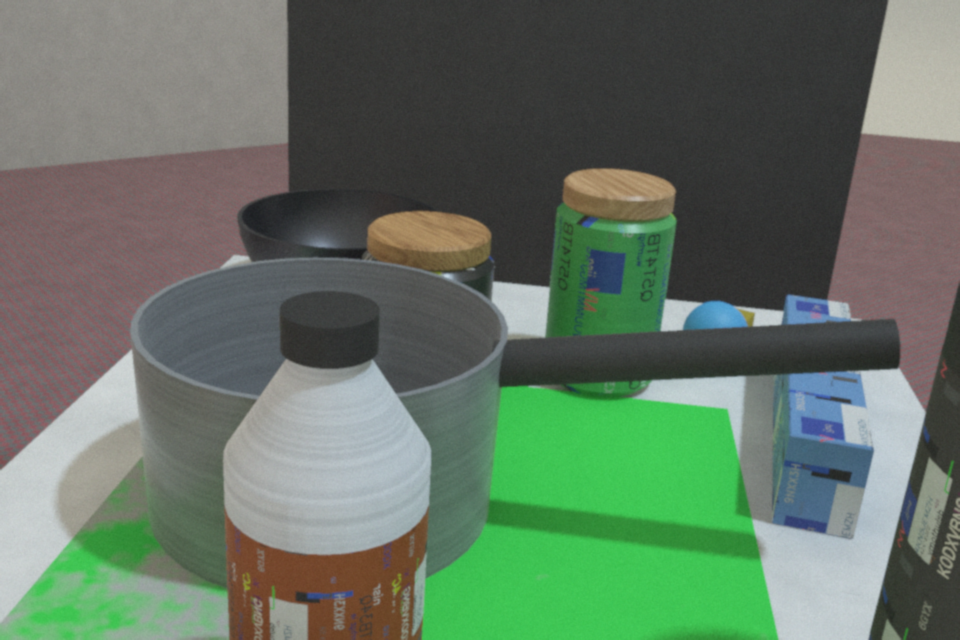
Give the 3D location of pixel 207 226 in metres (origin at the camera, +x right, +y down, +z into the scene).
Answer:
(-0.766, -0.263, 2.926)

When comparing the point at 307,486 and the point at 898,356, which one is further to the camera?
the point at 898,356

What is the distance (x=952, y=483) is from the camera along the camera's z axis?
1.046 ft

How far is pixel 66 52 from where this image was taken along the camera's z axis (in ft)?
10.878

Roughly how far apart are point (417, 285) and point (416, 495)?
0.239 m

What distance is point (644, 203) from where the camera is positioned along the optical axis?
1.933 ft

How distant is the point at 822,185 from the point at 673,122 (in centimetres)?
14.7

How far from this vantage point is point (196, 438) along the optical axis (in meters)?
0.420

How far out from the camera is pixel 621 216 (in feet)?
1.937

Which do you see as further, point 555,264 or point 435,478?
point 555,264

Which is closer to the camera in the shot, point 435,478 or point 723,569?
point 435,478

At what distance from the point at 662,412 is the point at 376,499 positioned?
345mm

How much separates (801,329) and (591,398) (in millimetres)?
209

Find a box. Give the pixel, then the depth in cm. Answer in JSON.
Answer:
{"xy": [819, 438], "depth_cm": 49.7}

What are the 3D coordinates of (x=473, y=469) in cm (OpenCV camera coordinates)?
(-0.3, 6.6, 46.1)

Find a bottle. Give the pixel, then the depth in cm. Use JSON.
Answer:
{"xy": [327, 489], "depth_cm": 30.4}

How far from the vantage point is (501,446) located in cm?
57.3

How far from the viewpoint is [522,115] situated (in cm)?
95.1

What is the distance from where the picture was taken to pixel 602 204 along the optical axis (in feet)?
1.937
